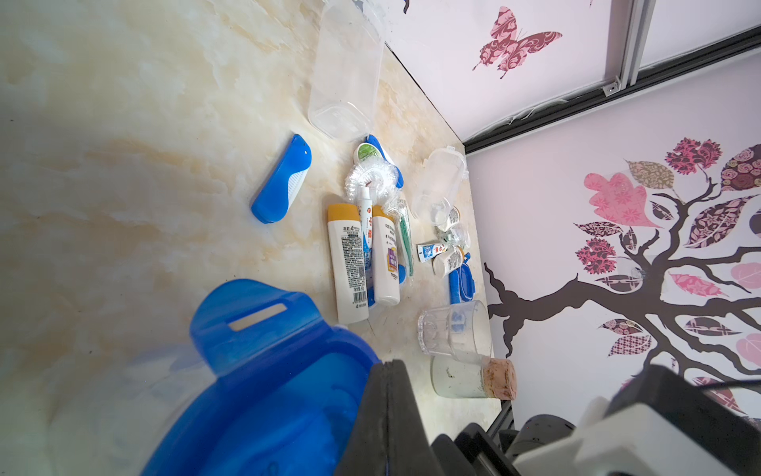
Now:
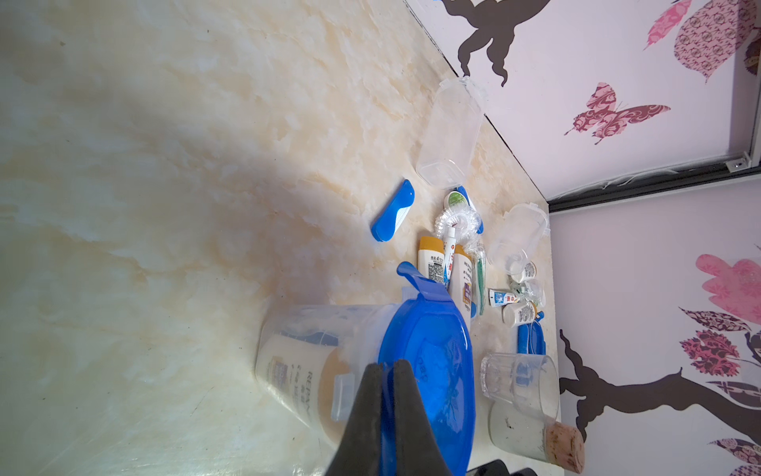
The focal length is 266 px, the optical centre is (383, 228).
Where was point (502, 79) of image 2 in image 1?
[404, 3]
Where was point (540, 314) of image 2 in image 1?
[467, 256]
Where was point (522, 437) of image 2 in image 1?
[463, 382]
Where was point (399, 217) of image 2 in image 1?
[293, 186]
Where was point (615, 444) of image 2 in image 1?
[533, 349]
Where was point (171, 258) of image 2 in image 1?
out of view
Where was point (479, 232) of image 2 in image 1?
[399, 187]
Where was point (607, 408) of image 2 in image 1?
[525, 321]
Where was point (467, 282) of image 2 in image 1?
[391, 247]
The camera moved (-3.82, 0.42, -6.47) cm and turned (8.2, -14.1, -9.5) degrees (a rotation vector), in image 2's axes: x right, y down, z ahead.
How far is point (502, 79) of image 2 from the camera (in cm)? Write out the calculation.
In image 1: (404, 3)
Lens distortion: small, but non-square pixels can throw off triangulation
Depth ≈ 58.1 cm
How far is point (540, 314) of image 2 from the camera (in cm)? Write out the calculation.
In image 1: (467, 256)
Lens distortion: small
With the camera's turn undone = (467, 256) rotated by (-8.2, 14.1, 9.5) degrees = (540, 323)
Shift in y = 323 − 314 = 9 px, too small to triangulate
Depth ≈ 61.1 cm
